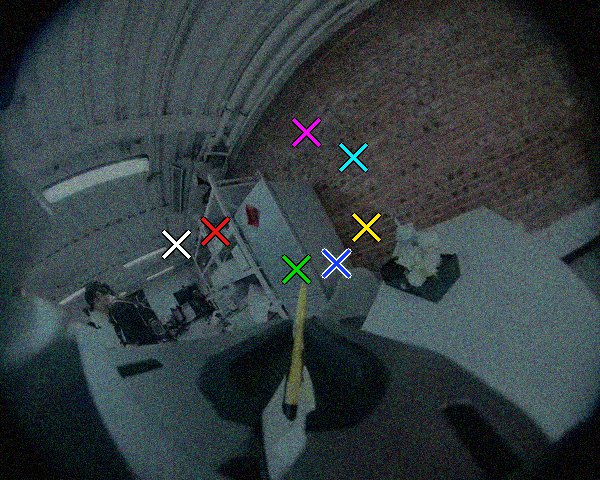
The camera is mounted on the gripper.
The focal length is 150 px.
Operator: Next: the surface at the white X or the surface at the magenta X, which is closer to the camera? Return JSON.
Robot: {"answer": "surface at the magenta X"}
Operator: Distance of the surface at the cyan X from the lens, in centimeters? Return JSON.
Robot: {"answer_cm": 109}
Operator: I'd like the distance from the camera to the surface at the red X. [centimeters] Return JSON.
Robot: {"answer_cm": 217}
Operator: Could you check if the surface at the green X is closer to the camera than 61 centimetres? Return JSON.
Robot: {"answer": false}
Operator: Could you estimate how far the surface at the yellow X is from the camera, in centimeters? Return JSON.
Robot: {"answer_cm": 122}
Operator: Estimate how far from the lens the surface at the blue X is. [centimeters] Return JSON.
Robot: {"answer_cm": 116}
